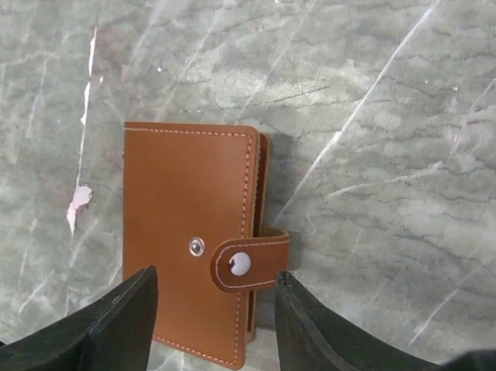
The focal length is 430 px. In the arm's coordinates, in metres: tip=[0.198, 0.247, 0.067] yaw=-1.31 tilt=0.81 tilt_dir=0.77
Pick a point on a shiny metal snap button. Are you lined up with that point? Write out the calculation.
Shiny metal snap button: at (241, 260)
Going straight down, the gripper lands at: (239, 262)
Offset right in the image ≈ -0.001 m
Offset up in the image ≈ 0.000 m
Image right, in the arm's axes = (cos(yaw), sin(yaw)) = (cos(-1.31), sin(-1.31)) = (0.258, -0.966)
Image up, in the arm's axes = (-sin(yaw), cos(yaw)) = (0.966, 0.258)
Move = offset right * image right + offset up * image up = -0.001 * (0.258, -0.966) + 0.000 * (0.966, 0.258) = (0.000, 0.001) m
New position = tip + move = (0.198, 0.247) + (0.000, 0.001) = (0.198, 0.248) m
Length of the move = sqrt(0.000^2 + 0.001^2) = 0.001 m
Lined up (within 0.02 m)? 0.001 < 0.02, so yes
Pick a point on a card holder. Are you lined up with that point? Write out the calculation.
Card holder: at (196, 234)
Going straight down, the gripper lands at: (239, 262)
Offset right in the image ≈ -0.026 m
Offset up in the image ≈ 0.006 m
Image right, in the arm's axes = (cos(yaw), sin(yaw)) = (cos(-1.31), sin(-1.31)) = (0.258, -0.966)
Image up, in the arm's axes = (-sin(yaw), cos(yaw)) = (0.966, 0.258)
Move = offset right * image right + offset up * image up = -0.026 * (0.258, -0.966) + 0.006 * (0.966, 0.258) = (-0.001, 0.027) m
New position = tip + move = (0.198, 0.247) + (-0.001, 0.027) = (0.197, 0.274) m
Length of the move = sqrt((-0.001)^2 + 0.027^2) = 0.027 m
Lined up (within 0.02 m)? 0.027 >= 0.02, so no
